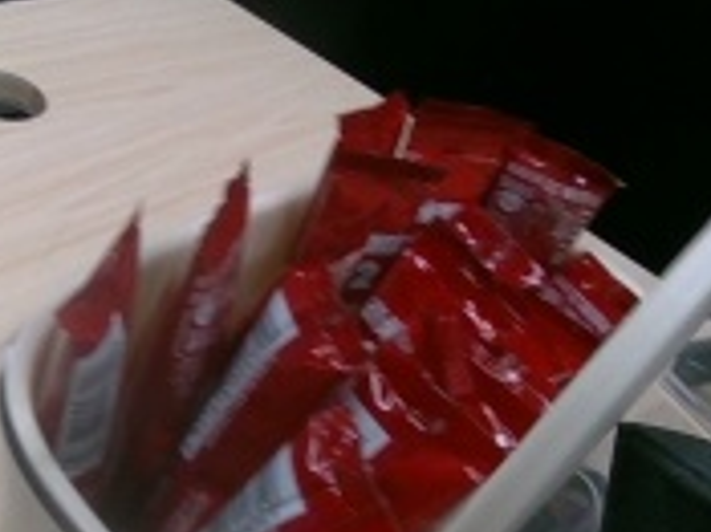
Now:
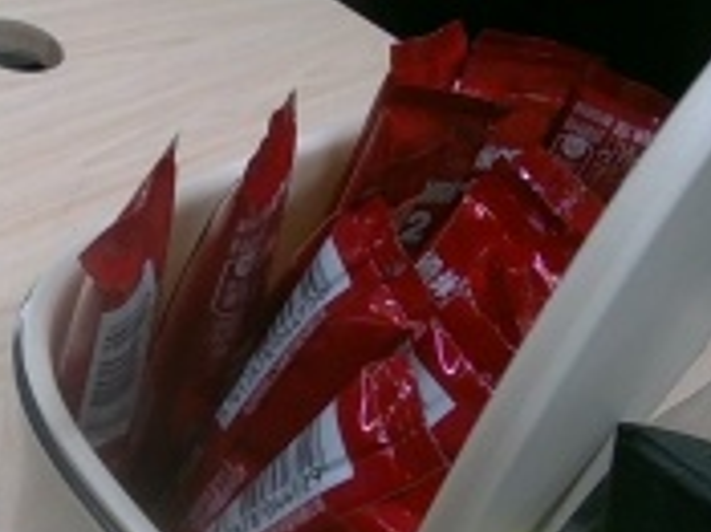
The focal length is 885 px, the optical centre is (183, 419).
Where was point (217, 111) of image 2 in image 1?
[193, 157]
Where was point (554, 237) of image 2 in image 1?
[483, 287]
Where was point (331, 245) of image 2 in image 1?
[280, 297]
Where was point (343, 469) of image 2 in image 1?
[295, 504]
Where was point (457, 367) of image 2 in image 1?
[392, 404]
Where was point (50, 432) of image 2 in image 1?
[30, 464]
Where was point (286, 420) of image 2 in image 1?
[244, 455]
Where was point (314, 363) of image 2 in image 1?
[267, 403]
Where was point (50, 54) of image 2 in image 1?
[34, 103]
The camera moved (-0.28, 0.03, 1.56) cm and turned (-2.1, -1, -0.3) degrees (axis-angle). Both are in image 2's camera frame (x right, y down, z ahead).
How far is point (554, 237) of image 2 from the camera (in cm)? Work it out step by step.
Match in image 1: (483, 287)
Lens distortion: small
Without the rotation = (483, 287) rotated by (2.1, 1, 0.3) degrees = (503, 254)
Shift in x = 503 − 554 = -51 px
Pixels from centre = 503 − 183 = 320 px
Depth = (focal length × move right − pixels from centre × move ahead) ÷ shift = (885 × (-0.28) − 320 × 1.56) ÷ (-51) = (-247.8 − 499.2) ÷ (-51) = -747 ÷ (-51) = 14.6 cm
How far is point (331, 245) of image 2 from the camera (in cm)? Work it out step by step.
Match in image 1: (280, 297)
Lens distortion: small
Without the rotation = (280, 297) rotated by (2.1, 1, 0.3) degrees = (297, 264)
Shift in x = 297 − 331 = -34 px
Pixels from centre = 297 − 183 = 114 px
Depth = (focal length × move right − pixels from centre × move ahead) ÷ shift = (885 × (-0.28) − 114 × 1.56) ÷ (-34) = (-247.8 − 177.84) ÷ (-34) = -425.64 ÷ (-34) = 12.5 cm
